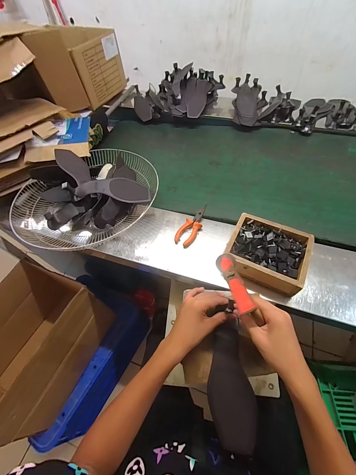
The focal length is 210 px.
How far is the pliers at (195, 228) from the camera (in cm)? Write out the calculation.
Edges: (206, 204), (183, 246)
True size parallel to the image plane ≈ 14.1 cm
Size in the image = √((206 - 183)² + (246 - 204)²) = 48 px
Depth = focal length · true size / size in the image = 210 · 14.1 / 48 = 61.7 cm
